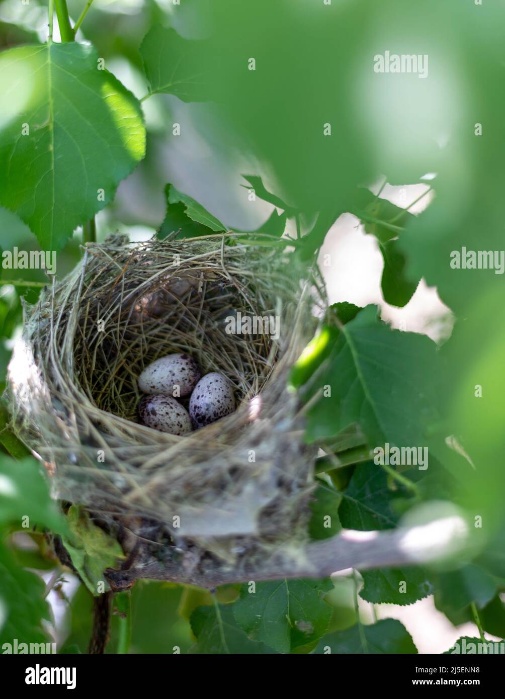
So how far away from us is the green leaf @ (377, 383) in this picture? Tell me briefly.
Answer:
About 9.3 inches from the camera.
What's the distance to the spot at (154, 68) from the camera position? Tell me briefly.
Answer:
The spot at (154, 68) sits about 11.4 inches away.
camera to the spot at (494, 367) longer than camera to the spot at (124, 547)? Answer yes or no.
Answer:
No.
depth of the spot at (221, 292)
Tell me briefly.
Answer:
13.2 inches from the camera.
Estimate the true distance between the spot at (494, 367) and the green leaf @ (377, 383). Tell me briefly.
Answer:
roughly 3.2 inches
